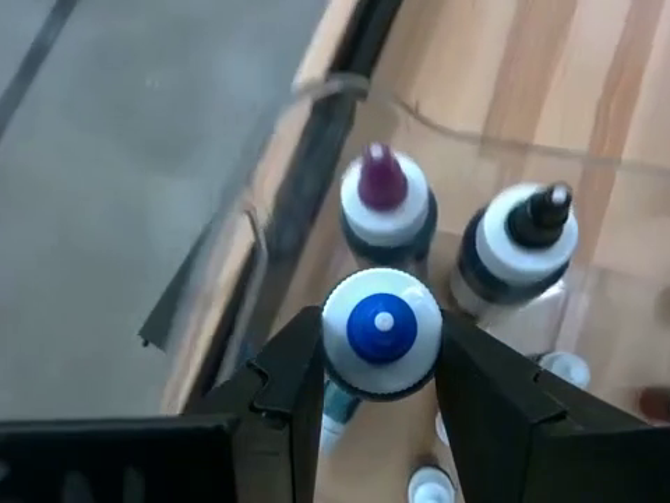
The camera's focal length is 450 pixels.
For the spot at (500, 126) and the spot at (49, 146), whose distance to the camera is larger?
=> the spot at (49, 146)
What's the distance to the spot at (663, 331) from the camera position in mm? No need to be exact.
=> 204 millimetres
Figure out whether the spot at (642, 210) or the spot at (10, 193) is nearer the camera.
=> the spot at (642, 210)
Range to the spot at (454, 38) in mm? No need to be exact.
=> 261 millimetres
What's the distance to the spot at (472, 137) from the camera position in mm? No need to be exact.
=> 244 millimetres
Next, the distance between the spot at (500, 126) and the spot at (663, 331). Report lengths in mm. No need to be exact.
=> 129 millimetres
